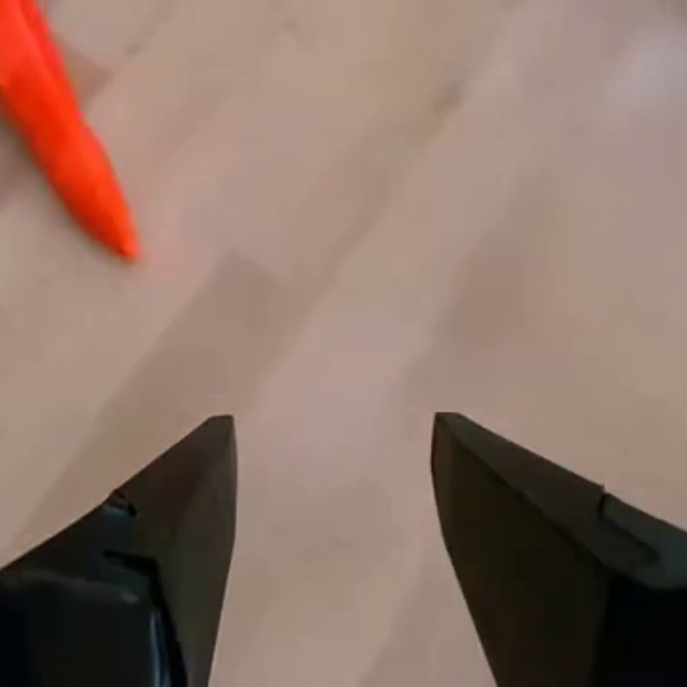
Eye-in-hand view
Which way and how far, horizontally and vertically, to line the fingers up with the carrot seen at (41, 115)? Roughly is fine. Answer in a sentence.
Adjust 11 centimeters to the left and 5 centimeters up.
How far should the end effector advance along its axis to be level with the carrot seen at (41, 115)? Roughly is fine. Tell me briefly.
19 centimeters.
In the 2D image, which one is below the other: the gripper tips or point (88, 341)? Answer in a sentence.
The gripper tips appear below point (88, 341) in the 2D image.
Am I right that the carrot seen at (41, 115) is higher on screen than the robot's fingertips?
Yes.
